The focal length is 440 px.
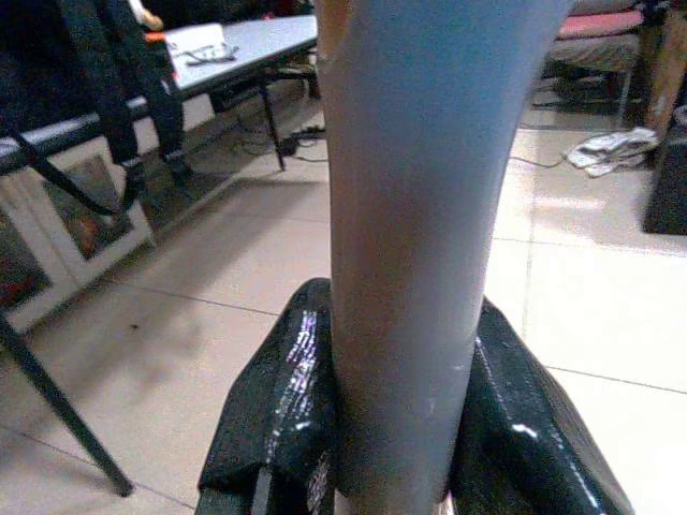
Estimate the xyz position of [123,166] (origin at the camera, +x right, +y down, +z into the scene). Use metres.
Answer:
(-0.315, -0.133, 0.624)

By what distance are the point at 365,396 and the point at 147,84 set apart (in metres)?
0.681

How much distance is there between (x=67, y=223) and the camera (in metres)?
1.207

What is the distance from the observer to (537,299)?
1055 millimetres

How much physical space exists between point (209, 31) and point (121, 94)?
632mm

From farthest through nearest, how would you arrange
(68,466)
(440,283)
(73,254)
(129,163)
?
(73,254) → (68,466) → (129,163) → (440,283)

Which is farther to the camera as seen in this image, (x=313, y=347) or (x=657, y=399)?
(x=657, y=399)

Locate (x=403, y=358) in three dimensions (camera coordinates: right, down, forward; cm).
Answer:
(0.7, 1.3, 5.5)

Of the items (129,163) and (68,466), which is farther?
(68,466)

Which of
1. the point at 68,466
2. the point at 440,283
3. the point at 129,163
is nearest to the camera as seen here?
the point at 440,283

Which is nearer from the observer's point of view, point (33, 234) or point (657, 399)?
point (657, 399)

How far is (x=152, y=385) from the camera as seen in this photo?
99.3 centimetres

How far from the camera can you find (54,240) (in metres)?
1.170

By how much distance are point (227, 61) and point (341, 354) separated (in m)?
0.977

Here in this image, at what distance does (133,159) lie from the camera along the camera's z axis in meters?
0.625

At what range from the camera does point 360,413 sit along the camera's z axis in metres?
0.061

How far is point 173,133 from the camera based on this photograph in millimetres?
660

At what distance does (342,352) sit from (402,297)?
13mm

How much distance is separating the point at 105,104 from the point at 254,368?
25.11 inches

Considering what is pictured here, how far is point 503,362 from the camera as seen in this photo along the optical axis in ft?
0.199

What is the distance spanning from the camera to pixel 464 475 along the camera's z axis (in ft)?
0.202

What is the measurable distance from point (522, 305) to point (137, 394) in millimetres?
912

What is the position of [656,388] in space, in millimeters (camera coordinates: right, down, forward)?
(609, 253, 847)
